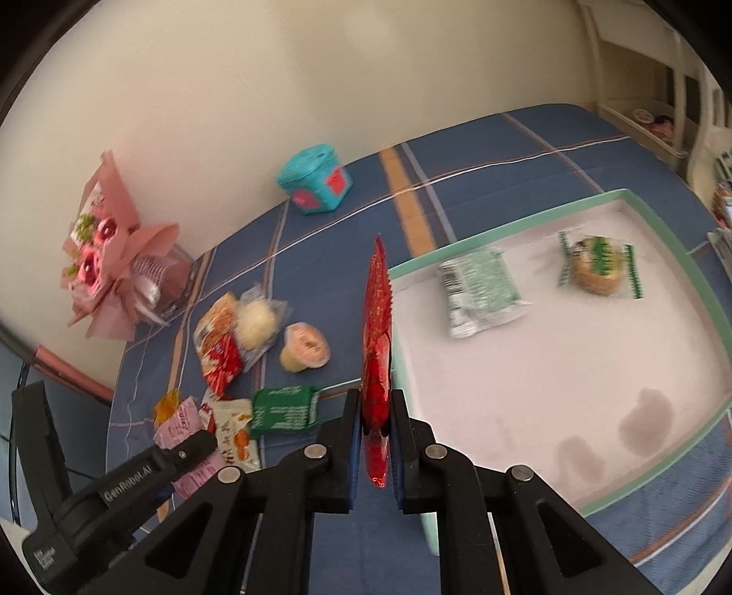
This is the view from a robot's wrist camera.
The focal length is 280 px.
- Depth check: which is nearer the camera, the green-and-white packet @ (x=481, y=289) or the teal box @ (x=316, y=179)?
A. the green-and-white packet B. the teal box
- A
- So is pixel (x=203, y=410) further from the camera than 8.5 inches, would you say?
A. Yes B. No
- A
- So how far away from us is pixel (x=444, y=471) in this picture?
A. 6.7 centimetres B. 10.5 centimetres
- A
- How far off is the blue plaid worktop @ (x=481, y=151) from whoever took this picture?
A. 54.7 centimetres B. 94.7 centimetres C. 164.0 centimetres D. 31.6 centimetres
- D
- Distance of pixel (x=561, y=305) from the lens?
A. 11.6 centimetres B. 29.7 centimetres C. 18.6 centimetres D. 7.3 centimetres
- C
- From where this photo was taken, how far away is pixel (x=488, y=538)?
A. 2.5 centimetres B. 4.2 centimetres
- B
